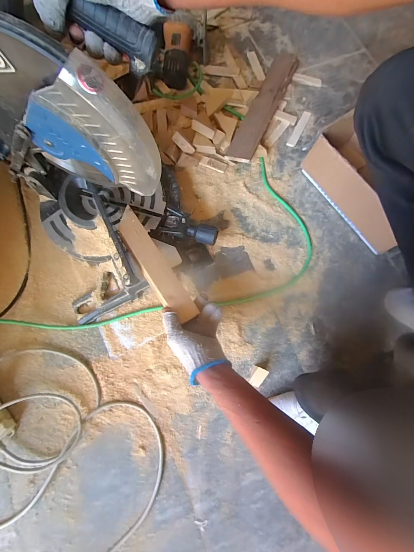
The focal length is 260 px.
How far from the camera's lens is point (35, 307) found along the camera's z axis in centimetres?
55.9

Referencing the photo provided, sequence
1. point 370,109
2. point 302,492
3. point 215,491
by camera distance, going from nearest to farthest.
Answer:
point 302,492 → point 370,109 → point 215,491

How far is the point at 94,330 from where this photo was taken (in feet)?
1.811

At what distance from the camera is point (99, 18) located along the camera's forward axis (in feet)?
0.903

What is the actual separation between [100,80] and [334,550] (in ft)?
1.733

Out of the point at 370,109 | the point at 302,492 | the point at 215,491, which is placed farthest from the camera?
the point at 215,491

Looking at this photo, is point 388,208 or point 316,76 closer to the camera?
point 388,208

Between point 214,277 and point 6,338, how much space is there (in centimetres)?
46.0

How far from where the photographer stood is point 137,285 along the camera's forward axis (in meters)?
0.515

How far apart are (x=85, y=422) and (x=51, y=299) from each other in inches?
10.44

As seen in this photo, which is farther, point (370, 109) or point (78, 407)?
point (78, 407)

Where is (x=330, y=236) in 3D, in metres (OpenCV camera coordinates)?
(0.294, -0.093, 0.613)

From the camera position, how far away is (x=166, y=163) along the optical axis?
638mm

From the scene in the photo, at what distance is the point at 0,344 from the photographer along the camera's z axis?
0.542m

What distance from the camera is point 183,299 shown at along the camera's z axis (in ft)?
1.568

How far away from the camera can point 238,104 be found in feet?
2.293

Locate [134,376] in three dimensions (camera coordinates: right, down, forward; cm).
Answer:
(-14.8, 20.6, 52.8)

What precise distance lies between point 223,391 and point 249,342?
19.5cm

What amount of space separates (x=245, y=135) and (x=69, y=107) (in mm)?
452

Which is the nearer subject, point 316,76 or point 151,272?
point 151,272

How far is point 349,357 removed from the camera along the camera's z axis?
1.792 ft

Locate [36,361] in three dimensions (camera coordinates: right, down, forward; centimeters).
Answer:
(-35.2, 17.7, 53.2)

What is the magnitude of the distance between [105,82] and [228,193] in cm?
40.1
